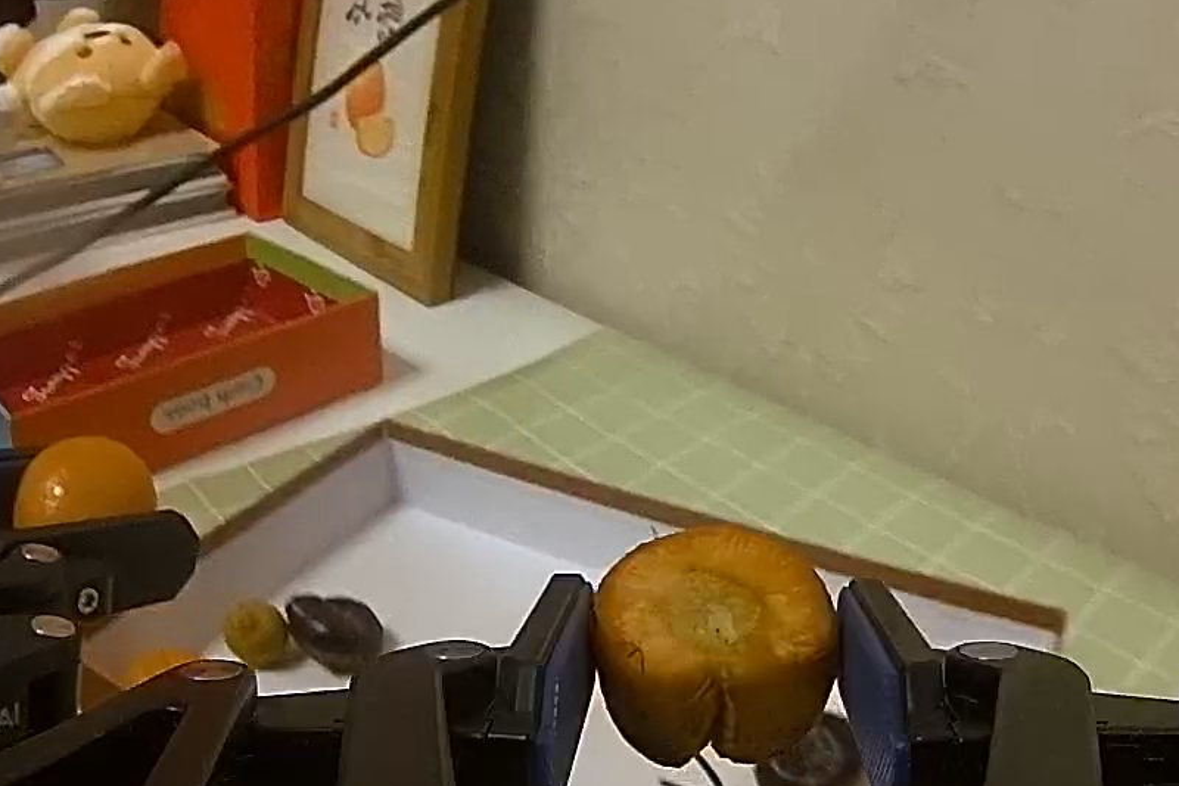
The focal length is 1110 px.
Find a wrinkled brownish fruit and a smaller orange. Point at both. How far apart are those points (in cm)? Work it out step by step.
Wrinkled brownish fruit: pixel (715, 620), depth ≈ 13.5 cm
Smaller orange: pixel (75, 480), depth ≈ 19.5 cm
Offset across the image ≈ 13.0 cm
Depth offset = 19.5 - 13.5 = 6.0 cm
Total distance = √(offset across the image² + depth offset²) = √(13.0² + 6.0²) = 14.3 cm
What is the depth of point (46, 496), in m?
0.191
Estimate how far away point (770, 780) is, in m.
0.368
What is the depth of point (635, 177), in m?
0.735
